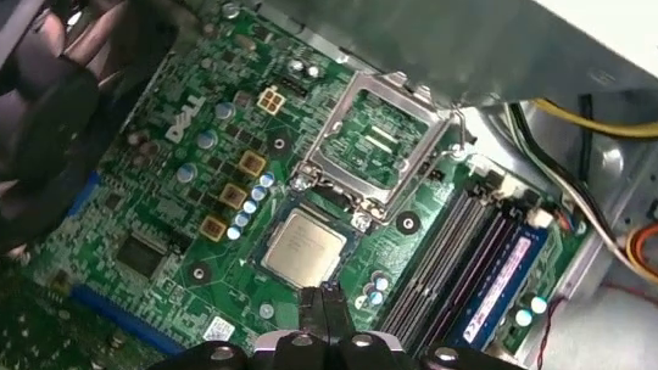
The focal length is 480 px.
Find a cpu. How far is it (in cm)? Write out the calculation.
Pixel: (306, 246)
Edge pixels: (275, 230), (334, 270)
Span in the image = √((334 - 275)² + (270 - 230)²) = 71 px
True span ≈ 3.4 cm
Depth = focal length · true span / span in the image = 480 · 3.4 / 71 = 23.0 cm
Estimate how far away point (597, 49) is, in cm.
10.3
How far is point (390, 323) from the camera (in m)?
0.23
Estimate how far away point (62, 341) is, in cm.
19.3
